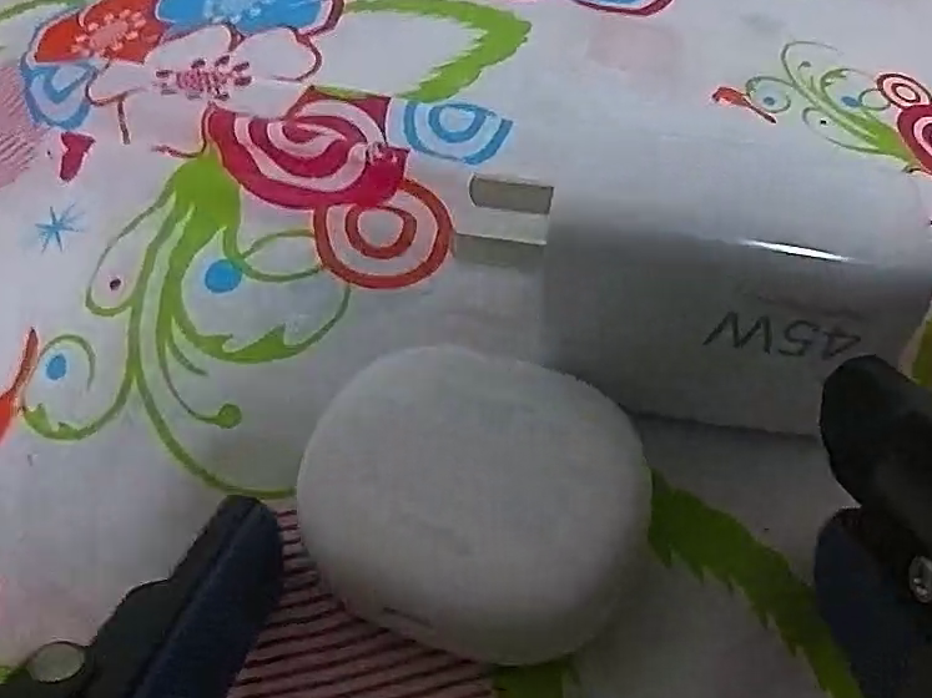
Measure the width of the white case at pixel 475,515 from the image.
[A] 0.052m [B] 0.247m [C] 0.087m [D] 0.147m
A

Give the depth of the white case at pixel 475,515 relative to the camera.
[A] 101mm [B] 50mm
A

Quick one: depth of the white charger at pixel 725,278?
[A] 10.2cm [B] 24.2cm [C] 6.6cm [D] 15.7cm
A

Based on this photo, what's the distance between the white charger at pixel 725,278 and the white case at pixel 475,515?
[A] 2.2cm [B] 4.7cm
B

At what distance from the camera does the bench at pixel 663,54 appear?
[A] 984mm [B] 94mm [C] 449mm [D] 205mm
D

